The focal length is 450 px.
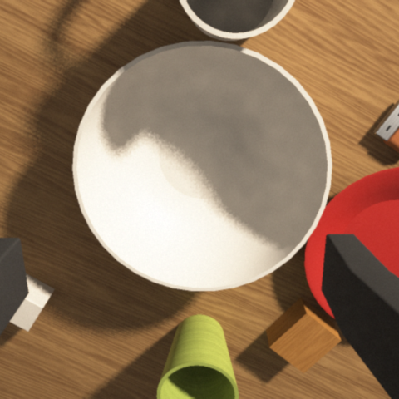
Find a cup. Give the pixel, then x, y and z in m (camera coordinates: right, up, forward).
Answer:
(198, 349), at (-0.001, -0.124, 0.371)

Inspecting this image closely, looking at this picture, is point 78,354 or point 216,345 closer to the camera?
point 216,345

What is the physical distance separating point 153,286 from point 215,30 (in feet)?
0.82

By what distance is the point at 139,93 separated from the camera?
1.121 feet

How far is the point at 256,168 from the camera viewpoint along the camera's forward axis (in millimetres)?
379

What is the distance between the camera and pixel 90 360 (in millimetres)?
453

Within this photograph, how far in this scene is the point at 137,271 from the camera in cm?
34.5

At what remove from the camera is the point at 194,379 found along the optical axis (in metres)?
0.42

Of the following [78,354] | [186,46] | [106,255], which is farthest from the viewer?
[78,354]

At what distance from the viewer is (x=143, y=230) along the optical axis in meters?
0.37

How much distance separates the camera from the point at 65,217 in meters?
0.40

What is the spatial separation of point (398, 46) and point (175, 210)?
0.22m

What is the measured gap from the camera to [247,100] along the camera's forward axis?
35.3cm

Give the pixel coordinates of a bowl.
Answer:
(202,165)

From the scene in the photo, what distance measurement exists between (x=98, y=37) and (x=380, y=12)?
218 millimetres

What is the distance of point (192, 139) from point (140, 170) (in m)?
0.05

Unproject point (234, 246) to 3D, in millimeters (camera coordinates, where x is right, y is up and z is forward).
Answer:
(29, -39, 376)

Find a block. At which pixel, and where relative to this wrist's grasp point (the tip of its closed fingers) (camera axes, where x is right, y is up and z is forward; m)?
[303,335], offset (0.102, -0.101, 0.259)

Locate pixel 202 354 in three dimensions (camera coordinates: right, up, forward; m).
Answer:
(0.002, -0.125, 0.364)
